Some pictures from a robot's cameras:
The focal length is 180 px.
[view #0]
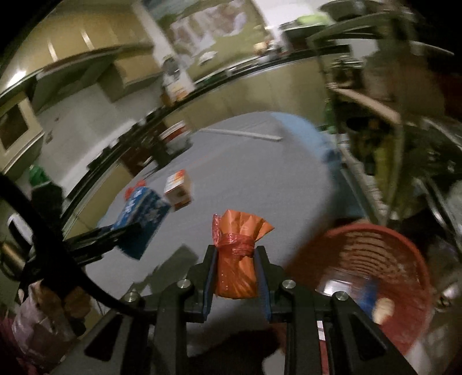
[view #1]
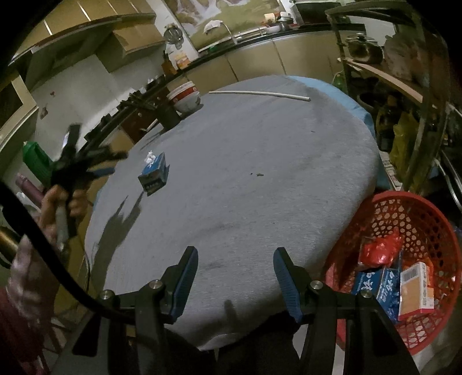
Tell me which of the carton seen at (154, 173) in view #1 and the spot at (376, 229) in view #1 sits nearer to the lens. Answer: spot at (376, 229) in view #1
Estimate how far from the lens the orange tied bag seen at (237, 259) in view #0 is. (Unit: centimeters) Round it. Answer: 11
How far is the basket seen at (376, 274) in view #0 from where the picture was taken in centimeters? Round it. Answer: 23
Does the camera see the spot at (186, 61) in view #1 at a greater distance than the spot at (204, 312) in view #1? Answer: yes
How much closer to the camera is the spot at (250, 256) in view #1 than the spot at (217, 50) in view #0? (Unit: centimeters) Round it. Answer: 125
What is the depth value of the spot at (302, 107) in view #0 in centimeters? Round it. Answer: 133
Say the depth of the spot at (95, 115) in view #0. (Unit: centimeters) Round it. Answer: 109
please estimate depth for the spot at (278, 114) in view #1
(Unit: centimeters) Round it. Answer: 33
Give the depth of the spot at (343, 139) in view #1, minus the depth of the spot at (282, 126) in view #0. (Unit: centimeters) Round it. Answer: -23
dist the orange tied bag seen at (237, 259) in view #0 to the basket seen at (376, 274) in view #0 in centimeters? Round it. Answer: 31
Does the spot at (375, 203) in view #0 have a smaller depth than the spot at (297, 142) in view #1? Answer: no
